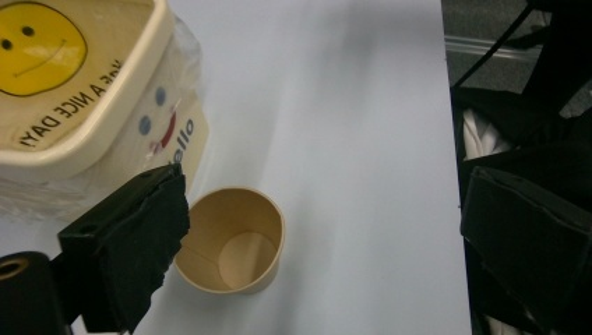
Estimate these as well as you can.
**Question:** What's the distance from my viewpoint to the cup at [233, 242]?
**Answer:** 277 millimetres

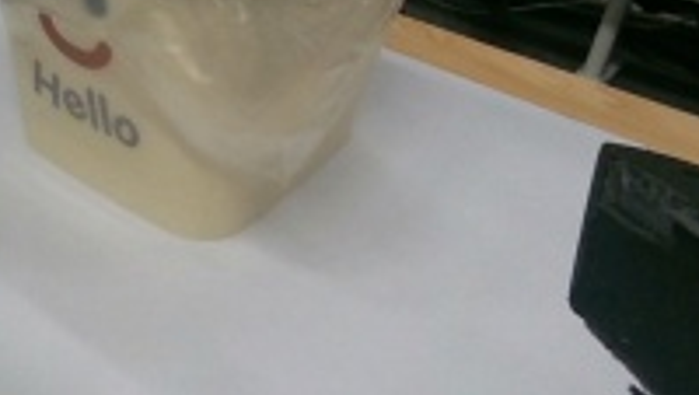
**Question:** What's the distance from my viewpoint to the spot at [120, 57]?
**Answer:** 299 millimetres

